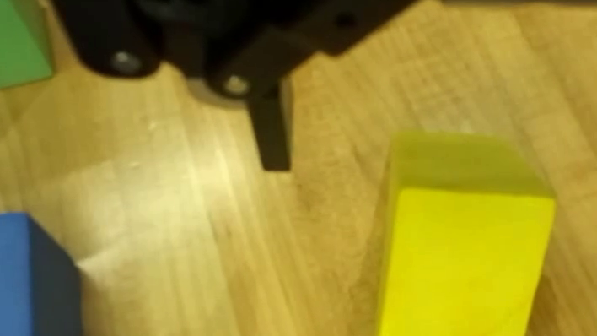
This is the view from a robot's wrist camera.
1. Tell me the distance between the camera and the spot at pixel (362, 284). Use centimetres. Digits only.
19.8
2. Between the spot at pixel (362, 284) and the spot at pixel (29, 98), what's the distance (centimetres)? Digits only.
13.8
3. How far from the camera would you say the spot at pixel (363, 326) is (centimetres)? Digits only.
19.2
4. Distance from the spot at pixel (21, 127) to the spot at pixel (94, 291) (centimetres)? Digits only.
6.9
5. What is the depth value of the spot at pixel (21, 127) (centimetres)? Digits only.
22.7
6. depth of the spot at pixel (365, 288)
Use centimetres. Digits only.
19.7
7. How far is the spot at pixel (29, 98) from me, looking through this camera (centimetres)? Digits only.
23.2
8. please estimate depth for the spot at pixel (94, 291)
Use centimetres. Digits only.
19.9
